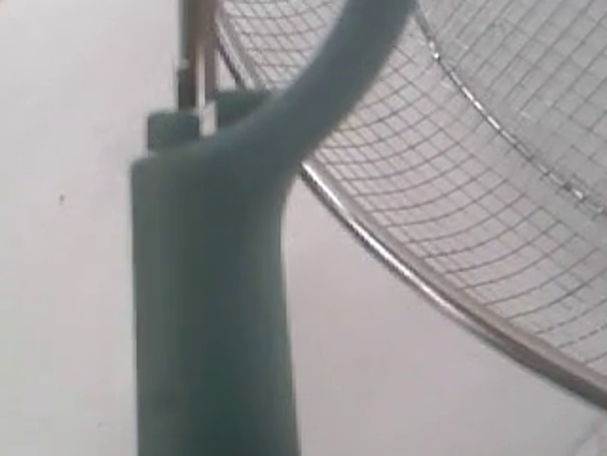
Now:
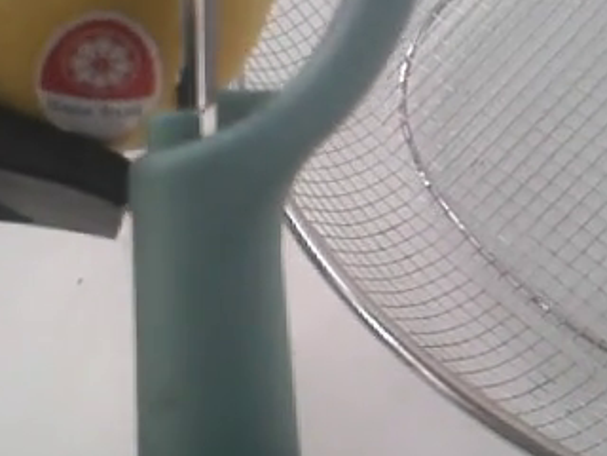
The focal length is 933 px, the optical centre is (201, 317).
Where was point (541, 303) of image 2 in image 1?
[574, 190]
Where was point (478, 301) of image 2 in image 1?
[499, 193]
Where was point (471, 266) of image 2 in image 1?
[490, 153]
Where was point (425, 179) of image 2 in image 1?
[435, 51]
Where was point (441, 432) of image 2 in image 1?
[458, 349]
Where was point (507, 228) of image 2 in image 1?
[533, 103]
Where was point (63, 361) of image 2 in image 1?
[49, 290]
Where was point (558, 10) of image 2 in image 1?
out of view
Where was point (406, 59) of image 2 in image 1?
out of view
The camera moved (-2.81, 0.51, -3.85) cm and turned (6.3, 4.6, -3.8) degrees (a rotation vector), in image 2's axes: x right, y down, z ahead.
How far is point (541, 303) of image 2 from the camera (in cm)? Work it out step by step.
Same point in image 1: (574, 190)
Lens distortion: small
With the camera's turn undone = (574, 190) rotated by (-6.3, -4.6, 3.8) degrees = (491, 317)
Parallax in x = 491 − 541 = -50 px
Pixels from centre = 491 − 201 = 290 px
Depth = (focal length × move right − pixels from centre × move ahead) / parallax = (933 × (-2.81) − 290 × (-3.85)) / (-50) = (-2621.73 − (-1116.5)) / (-50) = -1505.23 / (-50) = 30.1 cm
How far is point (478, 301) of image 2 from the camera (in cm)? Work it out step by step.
Same point in image 1: (499, 193)
Lens distortion: small
With the camera's turn undone = (499, 193) rotated by (-6.3, -4.6, 3.8) degrees = (420, 315)
Parallax in x = 420 − 478 = -58 px
Pixels from centre = 420 − 201 = 219 px
Depth = (focal length × move right − pixels from centre × move ahead) / parallax = (933 × (-2.81) − 219 × (-3.85)) / (-58) = (-2621.73 − (-843.15)) / (-58) = -1778.58 / (-58) = 30.7 cm
